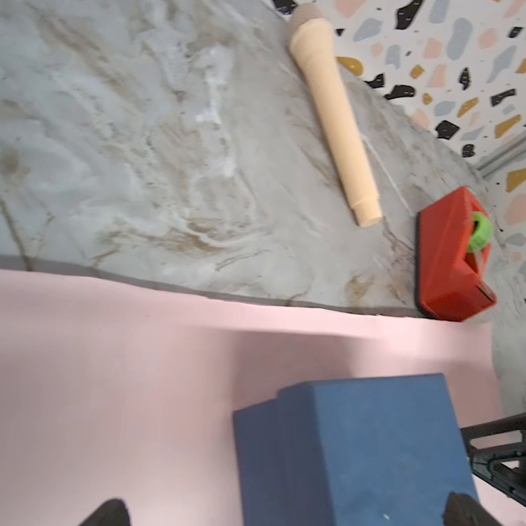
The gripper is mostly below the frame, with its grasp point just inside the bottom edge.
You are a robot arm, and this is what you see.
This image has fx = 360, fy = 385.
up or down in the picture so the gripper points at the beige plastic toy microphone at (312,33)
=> Up, in the camera frame.
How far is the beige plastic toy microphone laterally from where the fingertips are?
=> 0.030 m to the right, more or less.
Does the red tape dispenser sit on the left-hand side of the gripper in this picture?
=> no
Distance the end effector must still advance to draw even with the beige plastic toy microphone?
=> Around 0.399 m to go.
